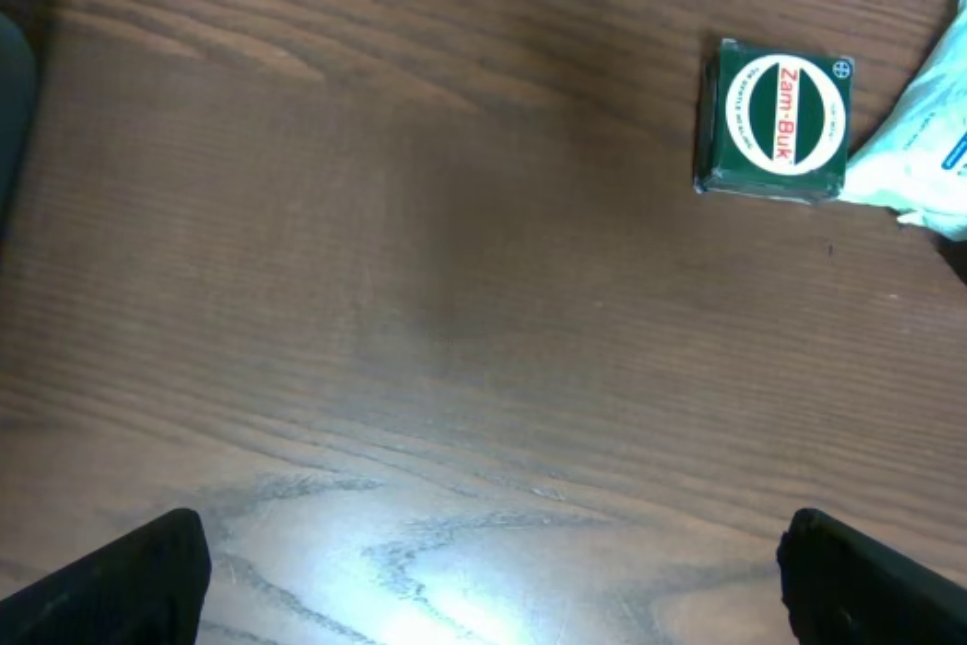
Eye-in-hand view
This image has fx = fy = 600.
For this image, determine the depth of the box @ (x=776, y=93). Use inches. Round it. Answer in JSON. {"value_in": 10}
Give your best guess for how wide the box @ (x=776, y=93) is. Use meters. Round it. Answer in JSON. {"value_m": 0.06}
